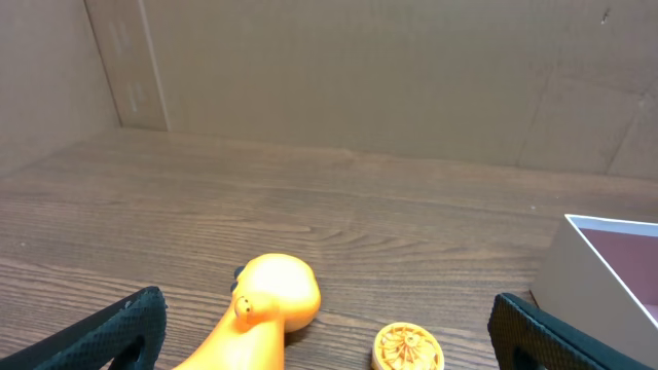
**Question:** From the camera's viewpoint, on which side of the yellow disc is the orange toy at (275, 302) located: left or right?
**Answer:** left

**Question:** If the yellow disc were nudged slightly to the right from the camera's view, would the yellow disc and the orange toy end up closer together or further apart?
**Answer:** further apart

